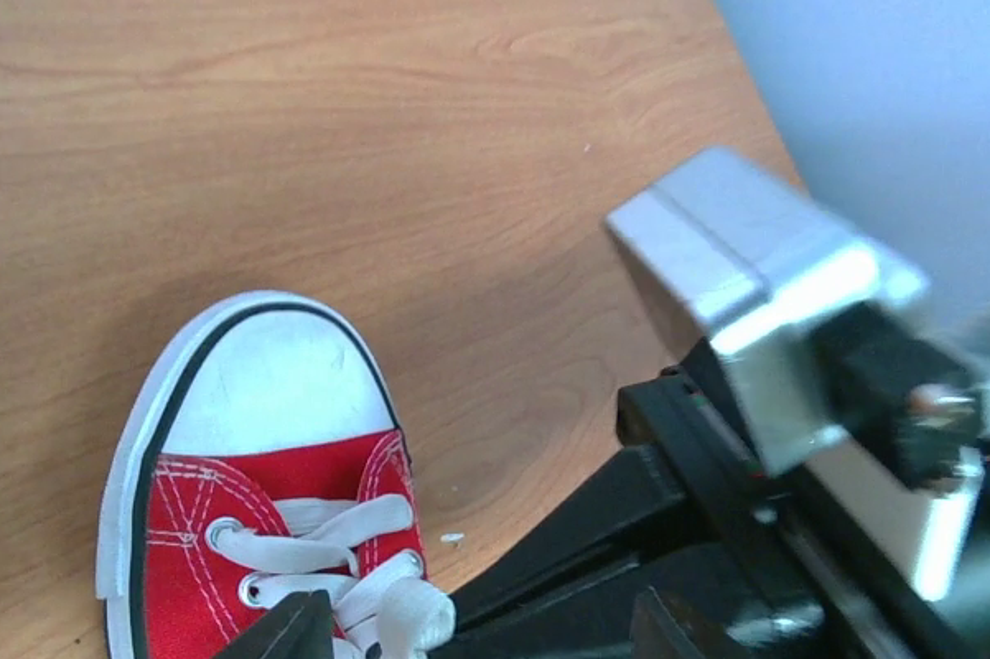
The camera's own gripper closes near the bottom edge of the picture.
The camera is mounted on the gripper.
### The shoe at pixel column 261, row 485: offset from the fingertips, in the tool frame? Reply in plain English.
The TCP reaches the shoe at pixel column 261, row 485 after a tool-frame translation of 6.0 cm left, 2.2 cm down and 7.4 cm forward.

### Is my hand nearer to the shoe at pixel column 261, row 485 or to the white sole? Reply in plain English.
Checking the shoe against the white sole, the one nearer my gripper is the shoe.

